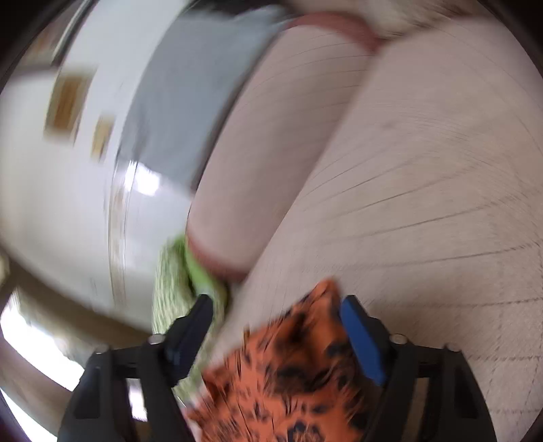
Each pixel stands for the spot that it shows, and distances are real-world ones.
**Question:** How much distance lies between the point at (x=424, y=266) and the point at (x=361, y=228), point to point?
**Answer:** 8.3 cm

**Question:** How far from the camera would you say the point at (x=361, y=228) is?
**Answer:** 19.9 cm

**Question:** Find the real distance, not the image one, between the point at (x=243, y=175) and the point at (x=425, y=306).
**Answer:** 39.4 cm

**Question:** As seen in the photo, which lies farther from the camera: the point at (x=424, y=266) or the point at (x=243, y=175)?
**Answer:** The point at (x=243, y=175)

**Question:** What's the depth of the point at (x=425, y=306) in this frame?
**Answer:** 11.3 cm

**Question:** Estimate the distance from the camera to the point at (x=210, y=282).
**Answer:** 53.8 cm

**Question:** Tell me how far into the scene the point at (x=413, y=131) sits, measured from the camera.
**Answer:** 15.8 cm

